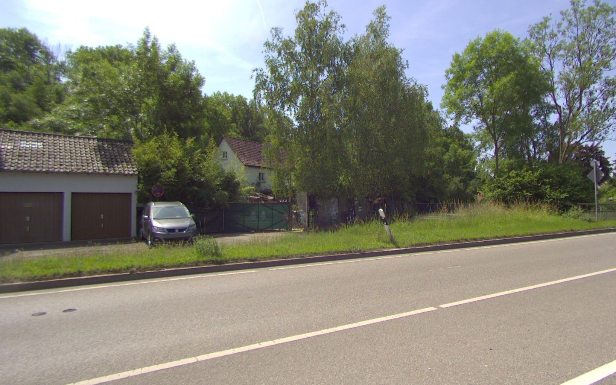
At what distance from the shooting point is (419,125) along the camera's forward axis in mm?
24260

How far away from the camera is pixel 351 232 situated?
11.5 metres

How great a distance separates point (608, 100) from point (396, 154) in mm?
22128

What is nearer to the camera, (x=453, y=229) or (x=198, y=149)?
(x=453, y=229)

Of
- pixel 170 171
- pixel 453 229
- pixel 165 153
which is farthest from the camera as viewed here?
pixel 165 153

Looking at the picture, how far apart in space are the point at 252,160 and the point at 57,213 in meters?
29.3

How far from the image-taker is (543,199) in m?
22.2

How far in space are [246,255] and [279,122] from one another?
13.9m

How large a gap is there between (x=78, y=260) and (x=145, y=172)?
1232 cm

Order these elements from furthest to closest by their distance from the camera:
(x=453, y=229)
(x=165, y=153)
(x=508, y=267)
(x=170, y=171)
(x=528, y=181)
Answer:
1. (x=528, y=181)
2. (x=165, y=153)
3. (x=170, y=171)
4. (x=453, y=229)
5. (x=508, y=267)

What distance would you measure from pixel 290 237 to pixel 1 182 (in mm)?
13207

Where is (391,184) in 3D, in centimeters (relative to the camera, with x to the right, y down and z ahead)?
(632, -55, 2786)

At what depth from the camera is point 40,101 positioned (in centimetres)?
5631

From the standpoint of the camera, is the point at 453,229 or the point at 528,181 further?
the point at 528,181

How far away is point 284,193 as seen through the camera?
71.7 ft

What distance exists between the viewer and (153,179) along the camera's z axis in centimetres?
1855

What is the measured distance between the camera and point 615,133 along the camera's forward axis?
2999 centimetres

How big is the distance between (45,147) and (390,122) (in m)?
19.9

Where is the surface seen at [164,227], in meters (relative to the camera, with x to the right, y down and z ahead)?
(-5.51, 1.30, 14.42)

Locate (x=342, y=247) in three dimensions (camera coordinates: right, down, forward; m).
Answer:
(0.88, 1.33, 9.33)

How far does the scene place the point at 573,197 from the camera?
2224 centimetres

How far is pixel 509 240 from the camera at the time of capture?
39.8ft

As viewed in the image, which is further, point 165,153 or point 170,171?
point 165,153
